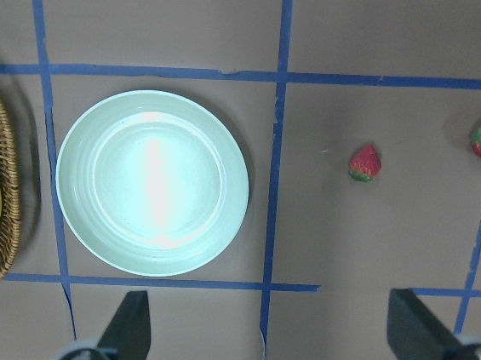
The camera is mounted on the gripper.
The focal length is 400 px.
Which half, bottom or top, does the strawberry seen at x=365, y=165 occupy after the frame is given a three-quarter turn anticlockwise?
bottom
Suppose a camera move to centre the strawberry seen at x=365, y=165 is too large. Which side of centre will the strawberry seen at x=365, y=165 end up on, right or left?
left
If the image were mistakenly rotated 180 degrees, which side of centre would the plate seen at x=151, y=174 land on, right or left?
right
